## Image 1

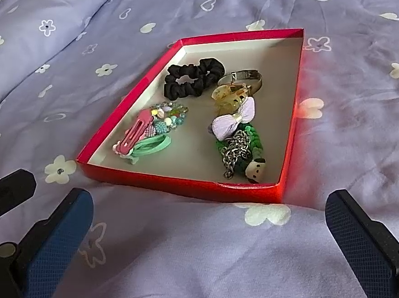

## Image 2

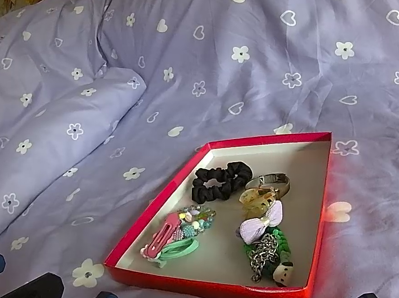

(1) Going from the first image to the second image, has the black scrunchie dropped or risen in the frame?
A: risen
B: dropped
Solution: B
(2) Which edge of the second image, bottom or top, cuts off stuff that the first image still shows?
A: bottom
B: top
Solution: A
